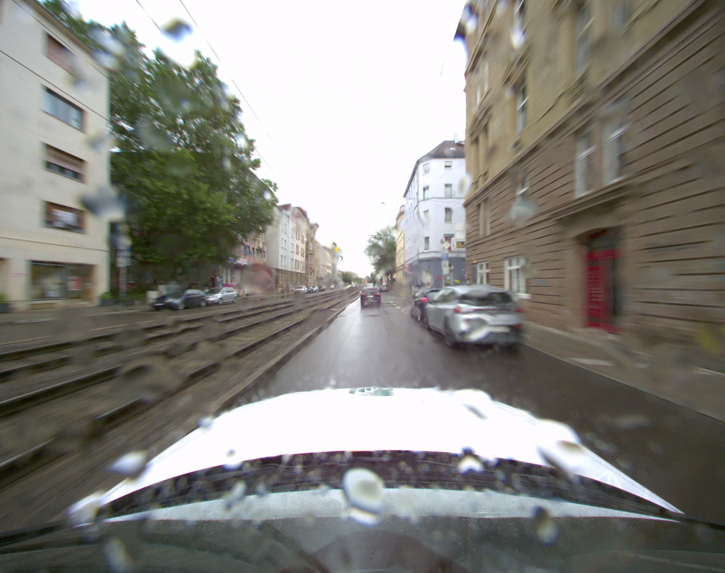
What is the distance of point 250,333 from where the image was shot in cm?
919

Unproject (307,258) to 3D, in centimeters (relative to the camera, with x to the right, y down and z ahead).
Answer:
(-1582, -676, 7164)

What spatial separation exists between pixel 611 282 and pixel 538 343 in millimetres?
2783

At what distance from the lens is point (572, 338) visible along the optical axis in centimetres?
745

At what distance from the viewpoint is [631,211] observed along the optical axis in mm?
6216

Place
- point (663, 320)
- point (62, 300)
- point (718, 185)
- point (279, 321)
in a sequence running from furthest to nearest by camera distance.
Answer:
point (62, 300)
point (279, 321)
point (663, 320)
point (718, 185)

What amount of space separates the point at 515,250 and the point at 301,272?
57317mm

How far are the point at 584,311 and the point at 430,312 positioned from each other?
451cm

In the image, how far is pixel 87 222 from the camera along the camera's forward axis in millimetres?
17722

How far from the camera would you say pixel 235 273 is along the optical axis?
37.8m

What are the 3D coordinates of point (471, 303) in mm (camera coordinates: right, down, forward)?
(2455, 427, 6418)

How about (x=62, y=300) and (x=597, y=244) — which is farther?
(x=62, y=300)

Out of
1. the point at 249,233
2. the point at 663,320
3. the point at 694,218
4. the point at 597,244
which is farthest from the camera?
the point at 249,233

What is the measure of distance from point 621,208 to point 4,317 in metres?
24.2

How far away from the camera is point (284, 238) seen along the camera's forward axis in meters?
51.2

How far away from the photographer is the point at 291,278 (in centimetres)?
5650

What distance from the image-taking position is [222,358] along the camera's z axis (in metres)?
5.96

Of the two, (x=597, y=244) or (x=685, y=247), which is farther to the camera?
(x=597, y=244)

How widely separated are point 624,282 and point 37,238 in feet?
85.7

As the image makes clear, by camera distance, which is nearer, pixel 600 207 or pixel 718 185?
pixel 718 185

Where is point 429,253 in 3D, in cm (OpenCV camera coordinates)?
(767, -380, 3360)

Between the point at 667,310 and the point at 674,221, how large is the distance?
1.77 m

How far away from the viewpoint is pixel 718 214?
4.78 metres
